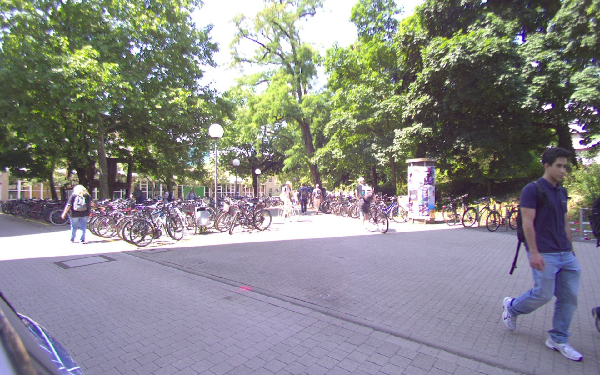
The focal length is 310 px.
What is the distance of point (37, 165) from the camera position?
19451 millimetres

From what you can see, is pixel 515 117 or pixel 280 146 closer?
pixel 515 117

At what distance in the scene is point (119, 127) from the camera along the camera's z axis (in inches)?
854

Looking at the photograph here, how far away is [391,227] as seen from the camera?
35.8ft

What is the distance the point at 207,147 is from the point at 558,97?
644 inches

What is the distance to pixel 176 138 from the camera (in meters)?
22.6

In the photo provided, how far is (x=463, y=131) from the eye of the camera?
1381cm

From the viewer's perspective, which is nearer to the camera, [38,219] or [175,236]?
[175,236]

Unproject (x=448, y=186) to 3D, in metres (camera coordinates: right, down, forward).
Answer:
(9.38, -0.03, 19.05)

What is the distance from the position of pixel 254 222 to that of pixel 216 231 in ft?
4.54

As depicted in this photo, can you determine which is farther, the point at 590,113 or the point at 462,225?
the point at 590,113

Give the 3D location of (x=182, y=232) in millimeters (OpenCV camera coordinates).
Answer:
(-3417, 1370, 9464)

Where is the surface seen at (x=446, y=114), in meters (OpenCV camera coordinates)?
(6.75, -3.11, 13.93)

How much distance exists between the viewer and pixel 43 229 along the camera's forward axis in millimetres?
12197

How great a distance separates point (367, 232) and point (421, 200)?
140 inches

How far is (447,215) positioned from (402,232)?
5.60 metres

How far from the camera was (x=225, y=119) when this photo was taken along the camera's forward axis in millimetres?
18486

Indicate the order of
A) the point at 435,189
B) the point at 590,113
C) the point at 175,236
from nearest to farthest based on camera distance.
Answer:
the point at 175,236 < the point at 435,189 < the point at 590,113

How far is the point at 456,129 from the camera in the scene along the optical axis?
14.0 m

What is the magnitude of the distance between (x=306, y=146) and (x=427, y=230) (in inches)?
1018

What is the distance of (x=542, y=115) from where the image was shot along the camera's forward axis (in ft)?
45.5

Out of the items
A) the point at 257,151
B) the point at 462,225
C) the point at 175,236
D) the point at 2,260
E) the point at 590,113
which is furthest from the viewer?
the point at 257,151

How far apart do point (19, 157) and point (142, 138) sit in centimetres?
749
